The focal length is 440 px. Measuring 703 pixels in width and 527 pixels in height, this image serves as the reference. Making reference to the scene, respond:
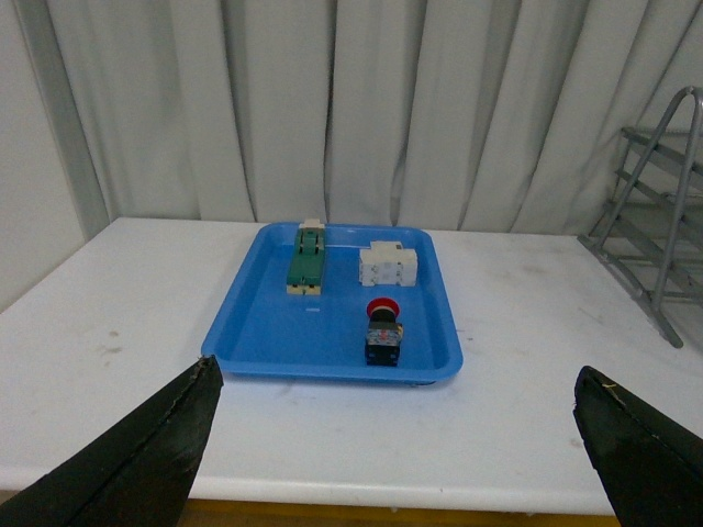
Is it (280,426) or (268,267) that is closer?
(280,426)

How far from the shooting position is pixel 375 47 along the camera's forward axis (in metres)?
0.575

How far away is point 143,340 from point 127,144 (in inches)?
13.47

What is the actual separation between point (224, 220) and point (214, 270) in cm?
14.6

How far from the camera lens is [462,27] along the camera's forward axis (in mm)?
559

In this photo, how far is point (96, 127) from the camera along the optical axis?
654 mm

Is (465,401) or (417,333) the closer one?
(465,401)

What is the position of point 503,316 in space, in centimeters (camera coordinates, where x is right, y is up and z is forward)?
(19.1, -5.9, 54.9)

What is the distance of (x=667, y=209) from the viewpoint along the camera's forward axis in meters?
0.544

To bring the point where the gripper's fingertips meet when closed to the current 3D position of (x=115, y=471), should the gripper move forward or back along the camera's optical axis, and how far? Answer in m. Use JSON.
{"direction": "back", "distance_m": 0.037}

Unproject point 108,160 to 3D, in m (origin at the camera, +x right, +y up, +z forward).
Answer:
(-0.382, 0.172, 0.684)

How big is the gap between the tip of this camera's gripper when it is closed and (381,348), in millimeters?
353

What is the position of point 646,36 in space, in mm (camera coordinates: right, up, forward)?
(381, 301, 560)

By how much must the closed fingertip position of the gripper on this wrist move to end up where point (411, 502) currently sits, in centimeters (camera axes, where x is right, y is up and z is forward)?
(3.9, -16.5, 24.7)

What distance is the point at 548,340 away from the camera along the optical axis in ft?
1.676

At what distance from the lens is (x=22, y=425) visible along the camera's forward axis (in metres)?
0.391

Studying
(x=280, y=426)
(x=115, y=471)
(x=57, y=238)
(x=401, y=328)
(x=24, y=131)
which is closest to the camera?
(x=115, y=471)

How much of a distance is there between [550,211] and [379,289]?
33.0cm

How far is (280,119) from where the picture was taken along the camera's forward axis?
63.4cm

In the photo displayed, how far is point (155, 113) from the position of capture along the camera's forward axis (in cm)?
63.9

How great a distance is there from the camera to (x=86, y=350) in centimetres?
47.5

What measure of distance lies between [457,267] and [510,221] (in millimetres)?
152

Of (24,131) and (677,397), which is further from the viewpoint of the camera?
(24,131)

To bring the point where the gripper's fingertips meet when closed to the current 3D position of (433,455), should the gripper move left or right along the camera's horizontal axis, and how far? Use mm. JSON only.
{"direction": "right", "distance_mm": 62}

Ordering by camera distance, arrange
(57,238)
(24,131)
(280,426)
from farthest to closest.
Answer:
(57,238)
(24,131)
(280,426)

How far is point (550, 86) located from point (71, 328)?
69.6 cm

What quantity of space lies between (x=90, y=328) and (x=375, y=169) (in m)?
0.439
